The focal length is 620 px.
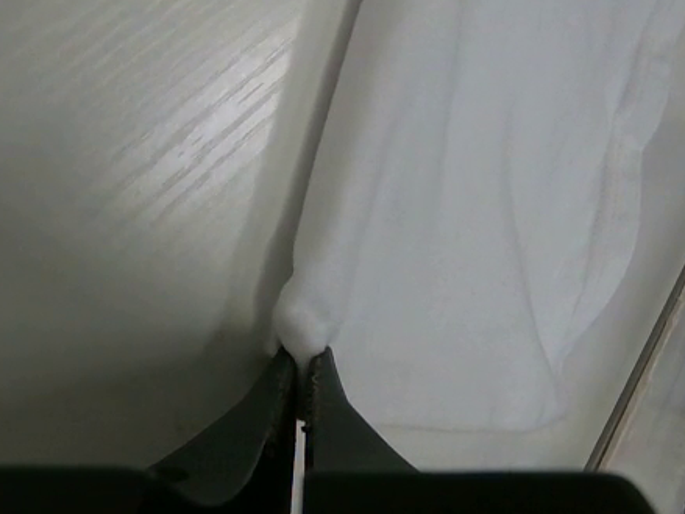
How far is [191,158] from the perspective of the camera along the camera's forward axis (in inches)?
4.57

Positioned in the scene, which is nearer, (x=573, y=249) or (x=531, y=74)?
(x=531, y=74)

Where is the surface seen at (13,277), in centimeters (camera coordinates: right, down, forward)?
(-5.2, 0.3, 9.5)

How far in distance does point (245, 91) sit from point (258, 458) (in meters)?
0.07

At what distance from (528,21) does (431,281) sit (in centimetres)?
8.6

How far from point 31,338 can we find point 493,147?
0.474ft

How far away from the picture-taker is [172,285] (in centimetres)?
11.9

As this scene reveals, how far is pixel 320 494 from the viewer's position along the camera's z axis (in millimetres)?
33

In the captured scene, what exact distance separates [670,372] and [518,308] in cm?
33.9

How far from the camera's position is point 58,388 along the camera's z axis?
0.345ft

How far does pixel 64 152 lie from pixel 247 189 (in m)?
0.04

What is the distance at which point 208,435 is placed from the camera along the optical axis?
0.09 metres

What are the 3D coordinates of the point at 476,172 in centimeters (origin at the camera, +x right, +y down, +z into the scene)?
(4.1, -2.5, 18.9)

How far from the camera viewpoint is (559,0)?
0.20 metres

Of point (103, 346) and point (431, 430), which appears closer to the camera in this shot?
point (103, 346)

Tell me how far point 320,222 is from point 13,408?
7.4cm

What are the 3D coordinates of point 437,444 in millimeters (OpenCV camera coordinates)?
(34, 68, 219)

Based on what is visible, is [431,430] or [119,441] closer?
[119,441]

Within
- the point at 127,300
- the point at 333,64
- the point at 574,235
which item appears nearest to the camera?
the point at 127,300

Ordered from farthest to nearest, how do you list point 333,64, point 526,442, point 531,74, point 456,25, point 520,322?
point 526,442, point 520,322, point 531,74, point 456,25, point 333,64

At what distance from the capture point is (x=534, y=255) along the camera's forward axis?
234mm

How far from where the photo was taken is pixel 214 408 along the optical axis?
5.30 inches

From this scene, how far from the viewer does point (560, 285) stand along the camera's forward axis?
258 millimetres
